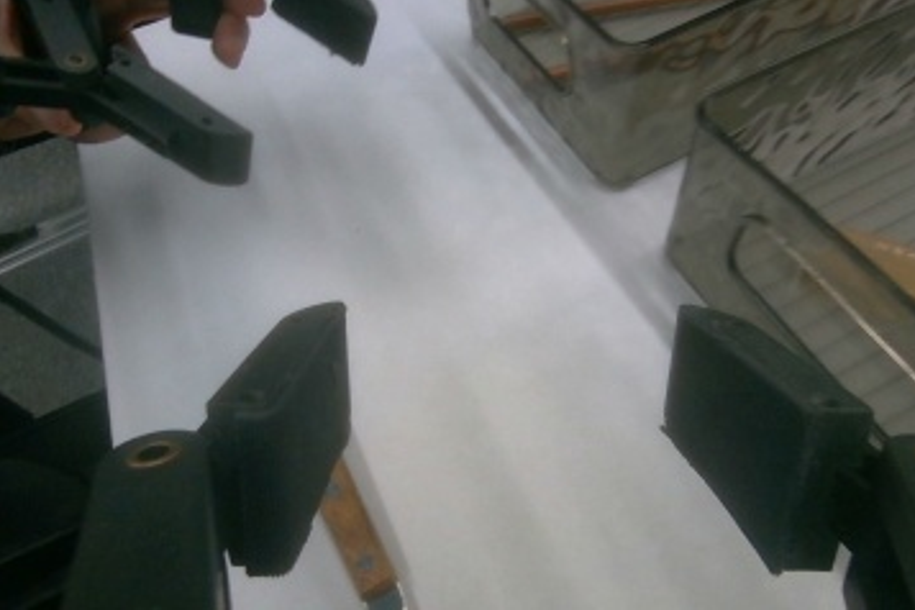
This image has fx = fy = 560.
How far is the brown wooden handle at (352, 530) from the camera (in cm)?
19.1
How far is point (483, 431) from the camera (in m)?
0.21
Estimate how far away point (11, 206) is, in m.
1.26
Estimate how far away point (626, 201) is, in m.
0.25
